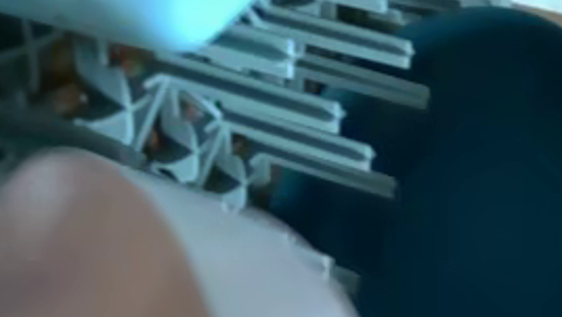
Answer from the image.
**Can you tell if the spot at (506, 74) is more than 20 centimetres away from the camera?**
Yes

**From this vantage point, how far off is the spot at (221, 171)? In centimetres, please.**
35.9 centimetres

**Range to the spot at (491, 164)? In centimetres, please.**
33.7 centimetres

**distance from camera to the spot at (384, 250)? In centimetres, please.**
35.5 centimetres

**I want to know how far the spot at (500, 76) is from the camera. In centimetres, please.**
34.4 centimetres

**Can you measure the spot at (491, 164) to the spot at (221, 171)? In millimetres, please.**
138 millimetres

